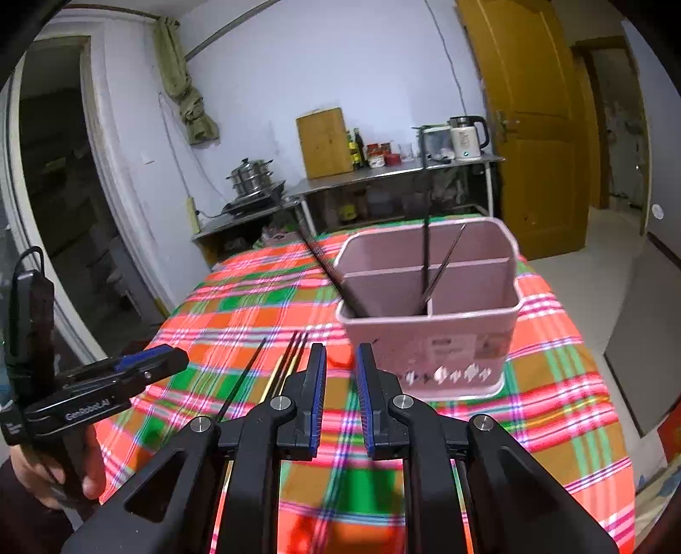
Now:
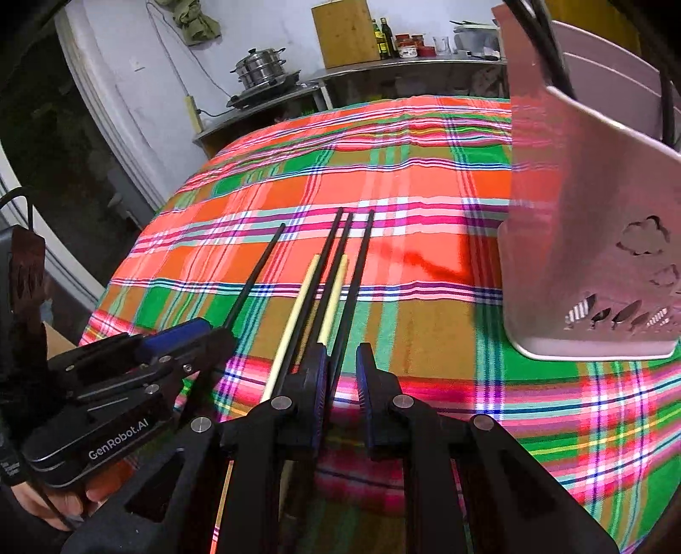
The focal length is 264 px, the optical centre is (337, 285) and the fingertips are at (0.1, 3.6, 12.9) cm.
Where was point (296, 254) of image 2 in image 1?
[272, 355]
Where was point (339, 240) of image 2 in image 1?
[299, 348]
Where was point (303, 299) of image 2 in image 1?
[273, 379]
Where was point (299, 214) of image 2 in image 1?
[275, 332]
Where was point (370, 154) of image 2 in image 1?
[318, 292]
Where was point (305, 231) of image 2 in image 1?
[278, 342]
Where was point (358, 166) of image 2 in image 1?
[310, 302]
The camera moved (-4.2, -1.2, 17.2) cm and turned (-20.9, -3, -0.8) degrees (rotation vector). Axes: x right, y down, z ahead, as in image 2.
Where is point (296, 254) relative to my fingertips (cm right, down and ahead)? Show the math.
Match in image 1: (272, 355)
Lens distortion: small
Without the rotation = (272, 355) rotated by (20.9, 3, 0.8) degrees = (288, 256)
Parallax in x = 288 - 296 = -8 px, too small to triangulate
Depth ≈ 18.7 cm
Right of the camera = (x - centre x) · depth / focal length = (296 - 337) · 18.7 / 264 = -2.9 cm
Down from the camera = (y - centre y) · depth / focal length = (254 - 285) · 18.7 / 264 = -2.2 cm
Offset = (right, down, depth) - fingertips = (-2.9, -2.2, 18.7) - (0.1, 3.6, 12.9) = (-3.0, -5.8, 5.8) cm
Is that point where the fingertips would close? no
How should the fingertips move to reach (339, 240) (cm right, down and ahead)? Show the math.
Match in image 1: (299, 348)
Lens distortion: too large to triangulate
Depth ≈ 18.2 cm
Right of the camera = (x - centre x) · depth / focal length = (339 - 337) · 18.2 / 264 = 0.1 cm
Down from the camera = (y - centre y) · depth / focal length = (240 - 285) · 18.2 / 264 = -3.1 cm
Offset = (right, down, depth) - fingertips = (0.1, -3.1, 18.2) - (0.1, 3.6, 12.9) = (0.0, -6.7, 5.3) cm
Is that point where the fingertips would close? no
